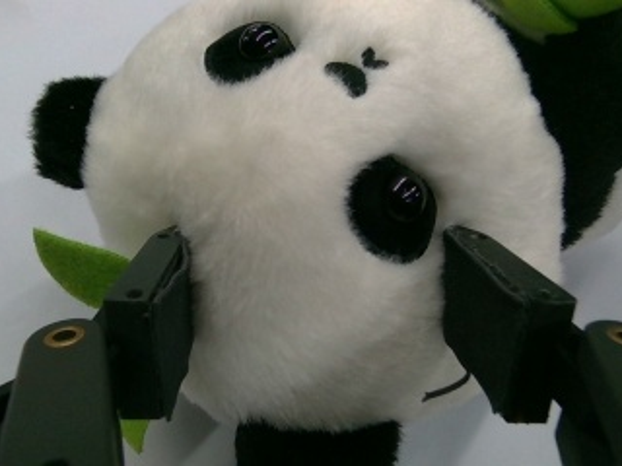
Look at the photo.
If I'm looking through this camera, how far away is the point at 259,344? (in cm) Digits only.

10.1

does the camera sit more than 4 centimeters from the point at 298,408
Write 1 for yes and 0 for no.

1

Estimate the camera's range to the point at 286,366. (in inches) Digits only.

3.9

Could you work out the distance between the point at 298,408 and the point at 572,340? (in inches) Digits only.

2.4

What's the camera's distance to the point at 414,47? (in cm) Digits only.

10.6

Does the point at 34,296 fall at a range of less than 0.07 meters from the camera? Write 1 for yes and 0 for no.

0

